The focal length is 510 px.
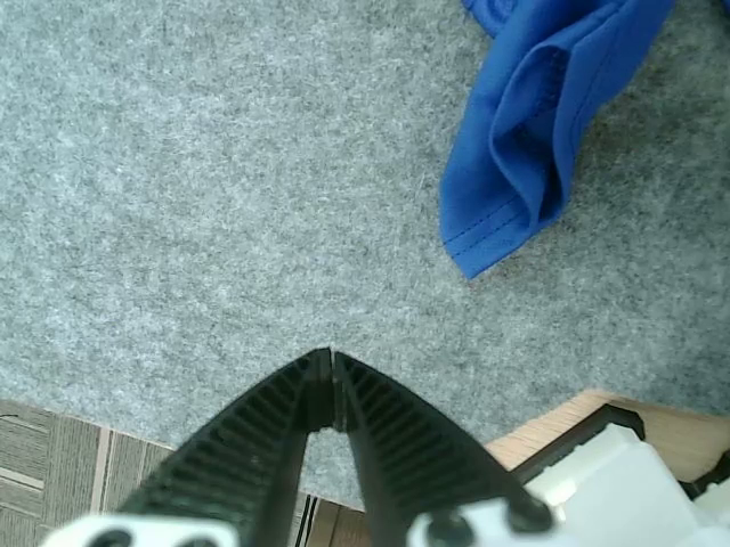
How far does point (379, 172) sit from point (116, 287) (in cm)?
12.4

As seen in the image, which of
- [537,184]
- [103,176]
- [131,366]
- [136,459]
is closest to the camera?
[537,184]

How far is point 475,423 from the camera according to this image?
216 millimetres

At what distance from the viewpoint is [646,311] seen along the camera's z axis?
0.633 feet

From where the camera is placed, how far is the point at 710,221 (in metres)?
0.183

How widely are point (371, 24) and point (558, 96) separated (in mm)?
71

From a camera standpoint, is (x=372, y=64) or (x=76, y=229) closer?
(x=372, y=64)

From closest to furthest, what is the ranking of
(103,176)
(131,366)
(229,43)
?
(229,43)
(103,176)
(131,366)

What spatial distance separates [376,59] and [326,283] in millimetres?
86

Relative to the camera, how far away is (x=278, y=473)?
0.285ft

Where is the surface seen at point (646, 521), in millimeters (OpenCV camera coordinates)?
(91, 79, 165)

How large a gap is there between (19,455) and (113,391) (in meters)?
1.089

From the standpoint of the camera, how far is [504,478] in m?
0.083

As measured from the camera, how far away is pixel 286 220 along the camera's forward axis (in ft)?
0.669

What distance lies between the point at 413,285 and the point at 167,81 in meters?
0.122

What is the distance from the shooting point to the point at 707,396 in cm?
19.8

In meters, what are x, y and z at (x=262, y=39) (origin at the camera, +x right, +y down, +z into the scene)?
(-0.036, -0.085, 0.186)

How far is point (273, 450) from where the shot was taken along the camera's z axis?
0.091m

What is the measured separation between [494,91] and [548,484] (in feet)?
0.506

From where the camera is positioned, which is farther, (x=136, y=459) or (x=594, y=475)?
(x=136, y=459)

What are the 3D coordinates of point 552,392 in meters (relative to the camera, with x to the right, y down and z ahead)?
(0.075, 0.047, 0.205)

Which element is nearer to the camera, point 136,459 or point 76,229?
point 76,229

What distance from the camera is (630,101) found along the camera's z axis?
17.6 cm
